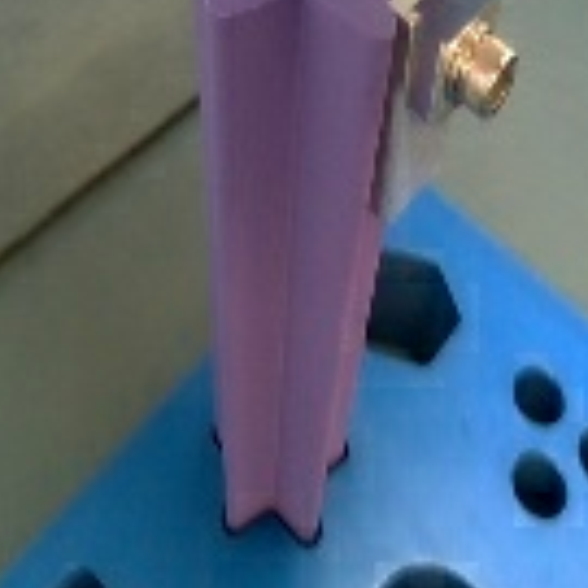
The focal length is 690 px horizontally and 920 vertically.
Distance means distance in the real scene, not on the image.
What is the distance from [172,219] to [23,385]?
0.307 feet

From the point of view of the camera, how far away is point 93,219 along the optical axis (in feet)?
1.124

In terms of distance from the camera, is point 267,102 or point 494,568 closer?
point 267,102

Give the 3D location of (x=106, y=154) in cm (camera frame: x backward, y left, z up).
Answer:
(-35.8, 9.9, 5.5)

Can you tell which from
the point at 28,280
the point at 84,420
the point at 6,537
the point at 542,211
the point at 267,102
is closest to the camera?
the point at 267,102

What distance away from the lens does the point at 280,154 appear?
12.4 centimetres

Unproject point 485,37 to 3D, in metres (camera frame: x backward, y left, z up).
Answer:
(-0.113, -0.032, 0.032)

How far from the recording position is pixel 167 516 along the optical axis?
0.223 metres

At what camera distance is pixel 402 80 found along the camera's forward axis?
0.374ft

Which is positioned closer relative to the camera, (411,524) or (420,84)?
(420,84)

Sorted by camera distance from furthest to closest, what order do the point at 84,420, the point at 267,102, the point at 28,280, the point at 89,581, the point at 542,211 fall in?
1. the point at 542,211
2. the point at 28,280
3. the point at 84,420
4. the point at 89,581
5. the point at 267,102

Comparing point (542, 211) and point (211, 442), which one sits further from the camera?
point (542, 211)

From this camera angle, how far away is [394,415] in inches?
9.56

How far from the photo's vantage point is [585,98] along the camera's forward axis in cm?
40.3

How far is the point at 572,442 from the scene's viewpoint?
241mm

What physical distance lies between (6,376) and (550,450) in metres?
0.224

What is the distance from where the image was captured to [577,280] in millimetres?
337

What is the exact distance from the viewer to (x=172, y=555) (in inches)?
8.54

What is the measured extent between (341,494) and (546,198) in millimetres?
201

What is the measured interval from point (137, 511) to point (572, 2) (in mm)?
382

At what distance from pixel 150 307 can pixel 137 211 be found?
4.7 centimetres

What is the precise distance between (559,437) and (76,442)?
19.0 centimetres

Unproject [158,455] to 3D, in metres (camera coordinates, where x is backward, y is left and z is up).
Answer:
(-0.233, 0.046, -0.041)
